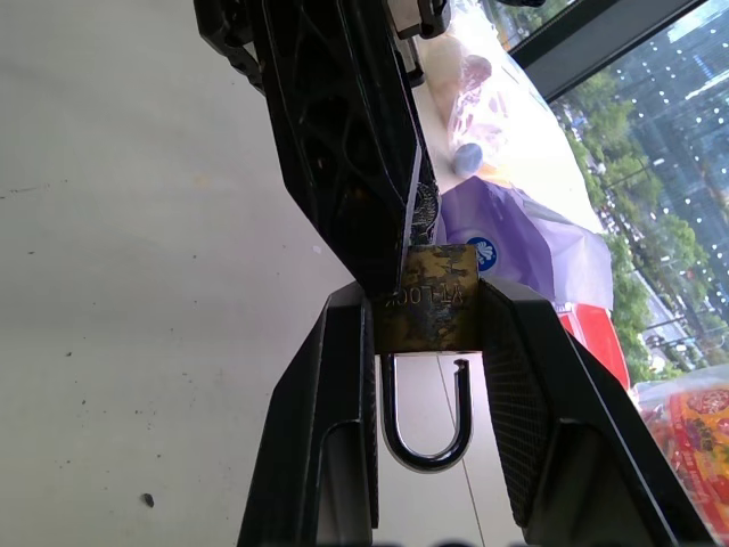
Q1. Which one is more distant from the lens: the padlock at (432, 299) or the spot at pixel (502, 271)?
A1. The spot at pixel (502, 271).

Q2. Compute the depth of the spot at pixel (154, 283) in camera coordinates.
A2. 19.9 centimeters.

Q3. am i right that the spot at pixel (263, 291) is further from camera than the spot at pixel (517, 190)
Answer yes or no.
A3. No.

Q4. what is distance between the spot at pixel (263, 291) and the padlock at (432, 299)
A4. 16.0 centimeters.

Q5. Tell me the distance from the viewpoint to the spot at pixel (32, 505).
A5. 13.8 centimeters.

